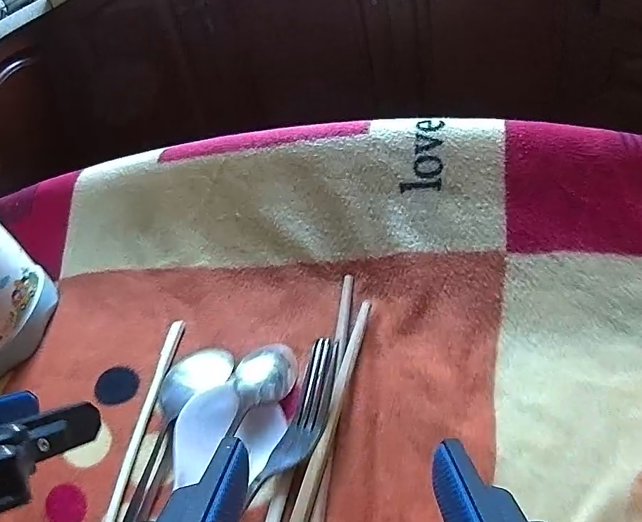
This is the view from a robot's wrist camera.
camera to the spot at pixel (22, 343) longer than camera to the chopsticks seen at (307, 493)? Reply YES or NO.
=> YES
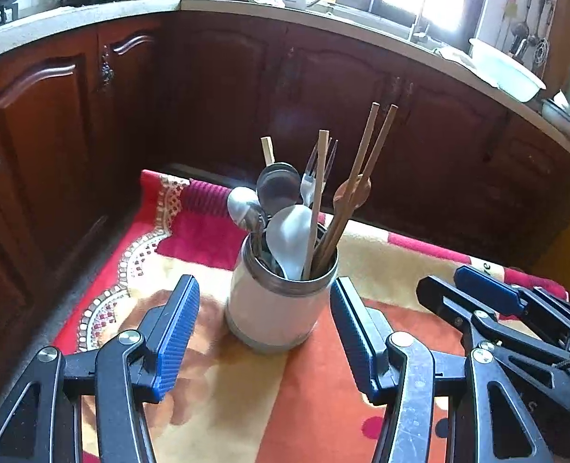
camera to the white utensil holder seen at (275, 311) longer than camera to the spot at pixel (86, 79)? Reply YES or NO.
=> NO
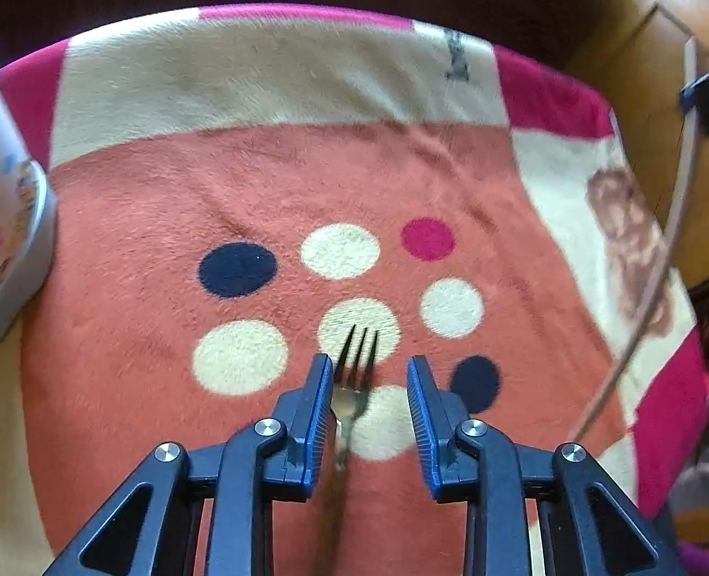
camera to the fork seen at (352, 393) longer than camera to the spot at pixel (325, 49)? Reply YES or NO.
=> NO
